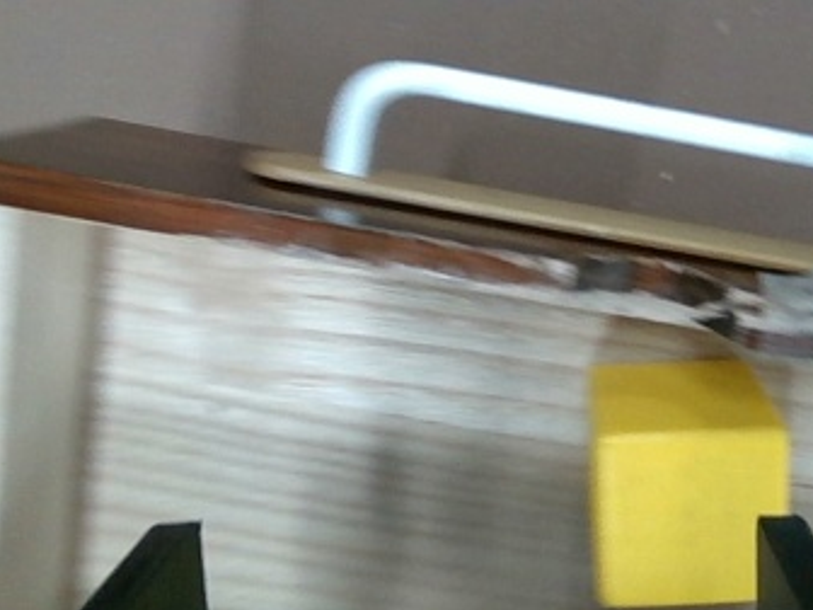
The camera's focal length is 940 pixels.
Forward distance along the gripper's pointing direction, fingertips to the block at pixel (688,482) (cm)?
about 6.2 cm
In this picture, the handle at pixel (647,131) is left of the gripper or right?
right
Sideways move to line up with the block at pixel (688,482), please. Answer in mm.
right by 46 mm
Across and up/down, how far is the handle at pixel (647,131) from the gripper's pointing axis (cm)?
right by 3.6 cm; up by 6.7 cm
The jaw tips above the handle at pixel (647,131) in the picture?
no
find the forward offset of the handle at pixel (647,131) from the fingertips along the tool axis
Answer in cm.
about 7.3 cm
